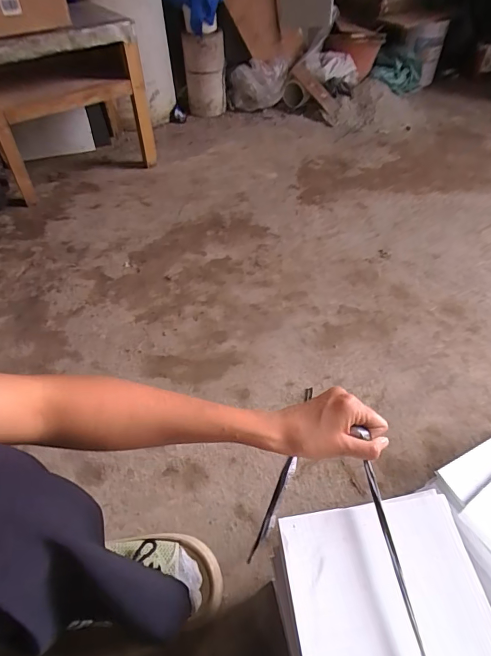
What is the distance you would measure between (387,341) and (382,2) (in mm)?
1458

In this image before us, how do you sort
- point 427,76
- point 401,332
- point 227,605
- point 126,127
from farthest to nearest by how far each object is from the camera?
point 427,76
point 126,127
point 401,332
point 227,605

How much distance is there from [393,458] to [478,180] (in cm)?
98.4

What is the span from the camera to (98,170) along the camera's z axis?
131.0 cm

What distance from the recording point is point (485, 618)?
31.2cm

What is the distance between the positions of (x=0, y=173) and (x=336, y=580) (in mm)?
1306

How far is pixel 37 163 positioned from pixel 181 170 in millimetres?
480

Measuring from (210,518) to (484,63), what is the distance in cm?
210.5

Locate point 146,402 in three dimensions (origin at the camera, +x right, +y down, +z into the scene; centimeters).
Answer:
(-8.5, 6.4, 34.2)

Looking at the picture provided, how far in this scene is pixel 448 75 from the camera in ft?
5.843

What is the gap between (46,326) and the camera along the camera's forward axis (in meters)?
0.827

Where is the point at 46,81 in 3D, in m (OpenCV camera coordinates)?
(-0.545, -0.672, 1.088)

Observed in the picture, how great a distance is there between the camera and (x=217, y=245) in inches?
39.92

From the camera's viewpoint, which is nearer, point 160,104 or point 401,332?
point 401,332

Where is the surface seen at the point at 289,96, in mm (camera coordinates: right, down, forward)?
(173, -902, 1555)

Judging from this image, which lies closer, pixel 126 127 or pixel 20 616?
pixel 20 616

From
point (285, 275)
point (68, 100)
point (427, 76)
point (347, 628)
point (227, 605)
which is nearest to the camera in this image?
point (347, 628)

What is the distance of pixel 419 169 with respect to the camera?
4.111 ft

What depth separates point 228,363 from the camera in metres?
0.760

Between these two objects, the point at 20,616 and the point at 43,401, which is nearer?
the point at 20,616

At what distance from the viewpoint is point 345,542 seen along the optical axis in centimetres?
34.1

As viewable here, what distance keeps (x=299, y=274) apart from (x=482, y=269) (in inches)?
16.65

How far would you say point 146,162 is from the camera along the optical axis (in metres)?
1.277
